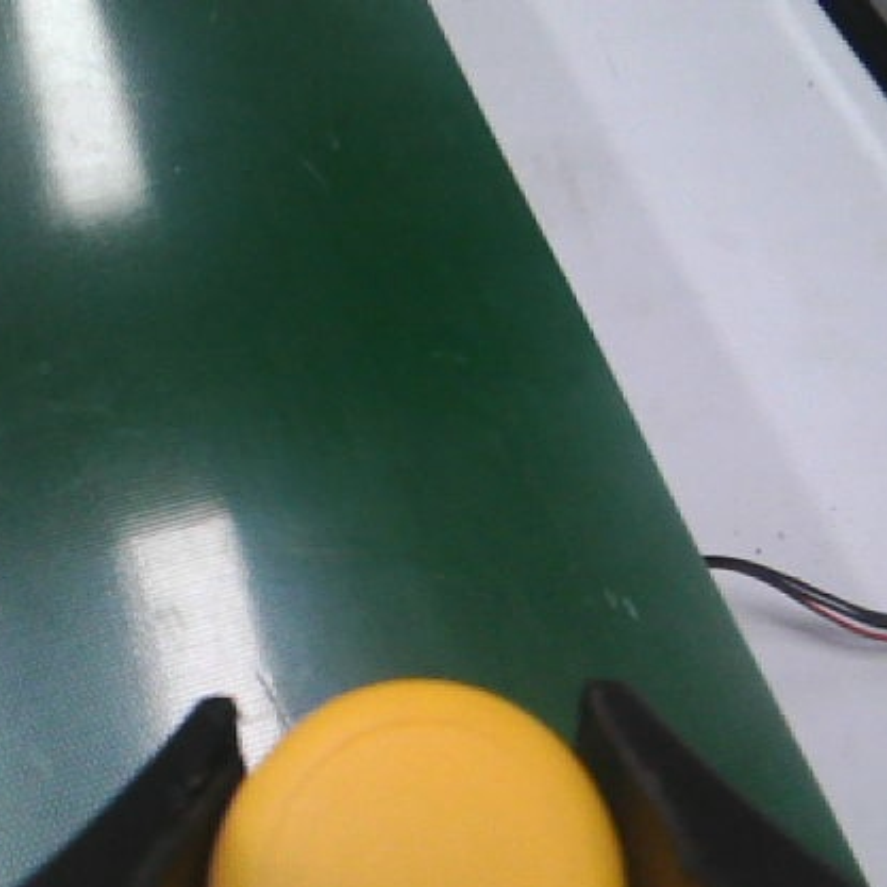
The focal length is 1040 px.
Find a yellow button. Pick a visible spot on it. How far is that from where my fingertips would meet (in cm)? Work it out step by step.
Where the fingertips would meet: pixel (431, 773), depth ~ 11.7 cm
Yellow button: pixel (417, 866), depth ~ 8.8 cm
Forward = object depth - fingertip depth = 8.8 - 11.7 = -2.9 cm
Right of the fingertips ~ -0.2 cm
Down from the fingertips ~ 0.0 cm
Total distance = sqrt(forward**2 + right**2 + down**2) = sqrt((-2.9)**2 + (-0.2)**2 + 0.0**2) = 2.9 cm
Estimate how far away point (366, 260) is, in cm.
21.4
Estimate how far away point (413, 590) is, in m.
0.18
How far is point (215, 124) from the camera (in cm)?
22.8
